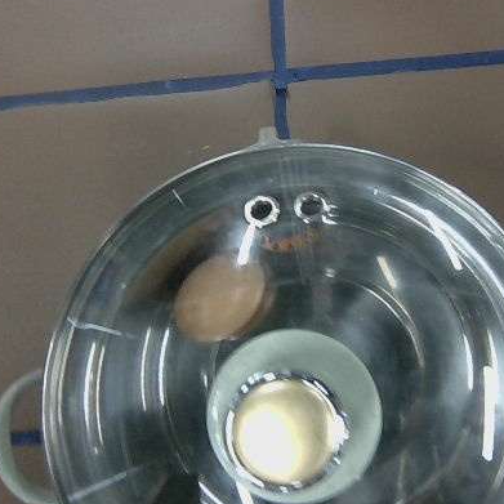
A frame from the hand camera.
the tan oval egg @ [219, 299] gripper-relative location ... 79 mm to the left, 19 mm up, 188 mm forward
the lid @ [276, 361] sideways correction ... 34 mm to the left
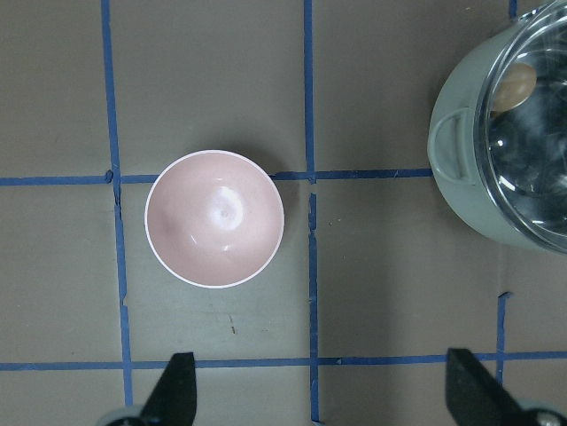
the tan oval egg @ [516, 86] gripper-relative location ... 225 mm to the right, 159 mm up, 287 mm forward
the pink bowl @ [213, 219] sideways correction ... 103 mm to the left
